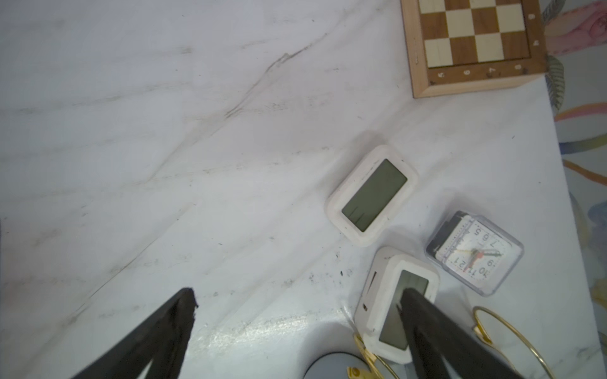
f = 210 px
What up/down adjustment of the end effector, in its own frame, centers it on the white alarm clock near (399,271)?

Down 70 mm

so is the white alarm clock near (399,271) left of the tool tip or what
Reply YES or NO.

NO

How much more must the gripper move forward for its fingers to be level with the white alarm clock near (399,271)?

Approximately 80 mm

